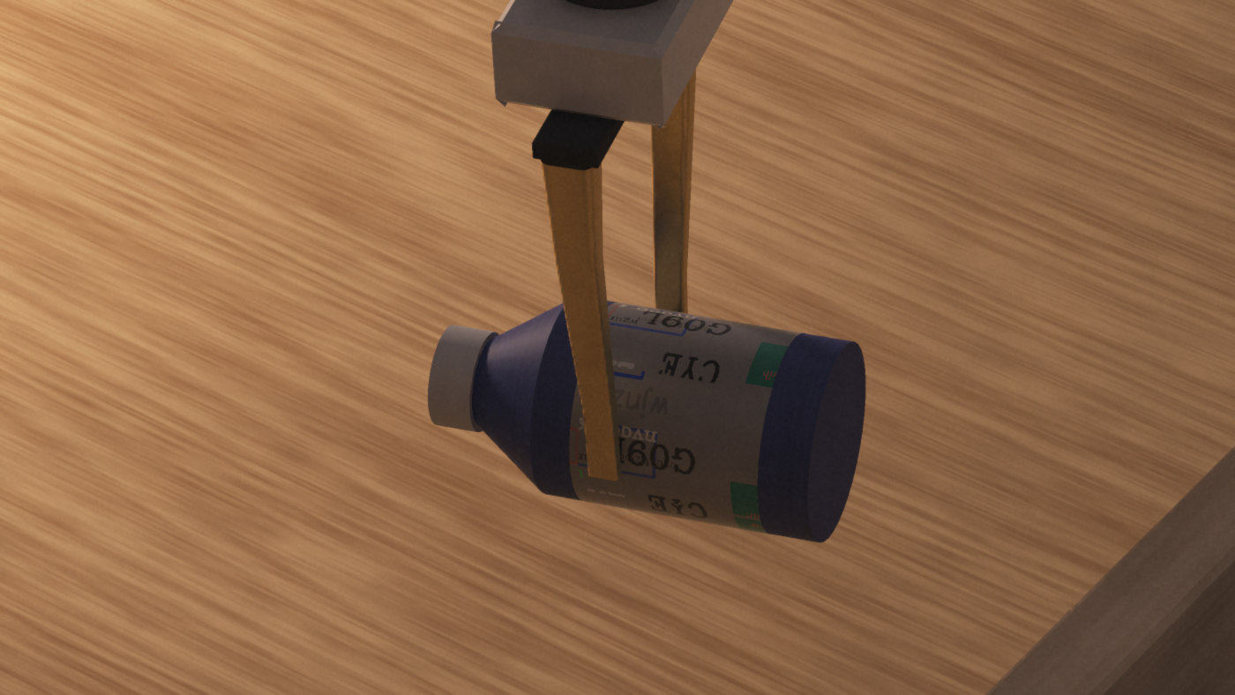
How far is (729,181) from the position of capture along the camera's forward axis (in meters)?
2.217

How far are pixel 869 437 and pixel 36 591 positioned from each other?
0.334m

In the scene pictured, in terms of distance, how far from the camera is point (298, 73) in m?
2.270

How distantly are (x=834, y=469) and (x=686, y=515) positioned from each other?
45 mm

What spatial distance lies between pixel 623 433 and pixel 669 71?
13.2 centimetres

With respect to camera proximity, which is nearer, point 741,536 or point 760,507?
point 760,507

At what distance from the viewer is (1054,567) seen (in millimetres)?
2021

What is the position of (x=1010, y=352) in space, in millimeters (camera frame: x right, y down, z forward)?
(157, 2, 2129)

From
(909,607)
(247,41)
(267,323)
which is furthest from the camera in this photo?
(247,41)

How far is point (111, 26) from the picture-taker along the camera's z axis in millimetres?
2294

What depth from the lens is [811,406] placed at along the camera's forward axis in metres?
1.507

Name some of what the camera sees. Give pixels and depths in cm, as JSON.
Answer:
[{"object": "bottle", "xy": [679, 415], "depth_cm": 151.6}]

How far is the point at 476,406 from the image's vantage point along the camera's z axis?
5.087 feet

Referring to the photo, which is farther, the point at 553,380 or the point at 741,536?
the point at 741,536

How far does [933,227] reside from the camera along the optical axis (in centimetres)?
219.6

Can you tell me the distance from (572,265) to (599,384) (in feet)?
0.158

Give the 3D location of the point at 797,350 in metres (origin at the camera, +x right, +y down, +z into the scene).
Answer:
(0.051, 0.001, 1.521)

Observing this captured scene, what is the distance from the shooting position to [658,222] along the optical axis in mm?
1548
